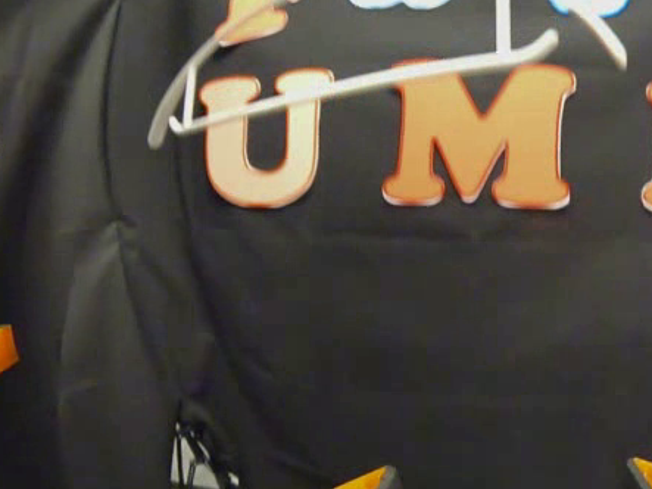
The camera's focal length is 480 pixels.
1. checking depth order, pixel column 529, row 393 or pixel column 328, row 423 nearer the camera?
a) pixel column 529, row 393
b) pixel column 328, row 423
a
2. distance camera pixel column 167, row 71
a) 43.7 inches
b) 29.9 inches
a
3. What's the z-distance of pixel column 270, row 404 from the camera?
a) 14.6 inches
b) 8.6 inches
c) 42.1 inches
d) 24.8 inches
c
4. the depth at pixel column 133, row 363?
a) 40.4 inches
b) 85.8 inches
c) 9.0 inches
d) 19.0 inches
a
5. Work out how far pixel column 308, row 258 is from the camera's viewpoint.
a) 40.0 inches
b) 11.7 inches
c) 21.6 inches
a
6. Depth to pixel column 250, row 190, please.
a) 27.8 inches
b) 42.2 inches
b
